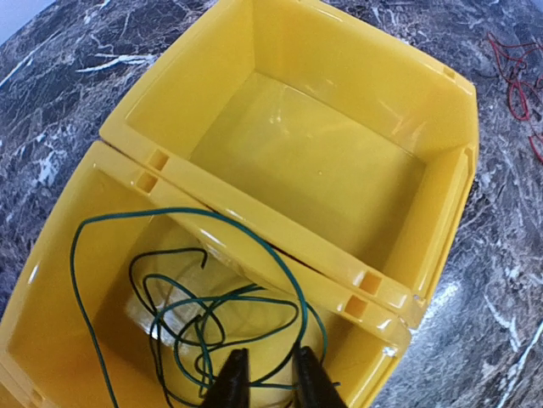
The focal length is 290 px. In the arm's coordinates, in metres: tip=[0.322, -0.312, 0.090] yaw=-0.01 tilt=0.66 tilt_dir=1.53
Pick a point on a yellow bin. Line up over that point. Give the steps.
Yellow bin: at (317, 131)
Where the gripper would land: (268, 326)
Offset right in the picture ≈ 0.036 m
Offset up in the picture ≈ 0.123 m
Picture right, in the arm's axes = (cos(yaw), sin(yaw)) = (cos(-0.01), sin(-0.01)) = (1.000, -0.010)
Picture up, in the arm's axes = (-sin(yaw), cos(yaw)) = (0.010, 1.000)
Move = offset right × picture right + offset up × picture up = 0.036 × (1.000, -0.010) + 0.123 × (0.010, 1.000) = (0.037, 0.123) m
Goal = tip + move = (0.322, -0.312) + (0.037, 0.123) = (0.359, -0.189) m
Distance to move = √(0.037² + 0.123²) = 0.128 m
Lined up to begin with (within 0.02 m)? 0.128 ≥ 0.02, so no
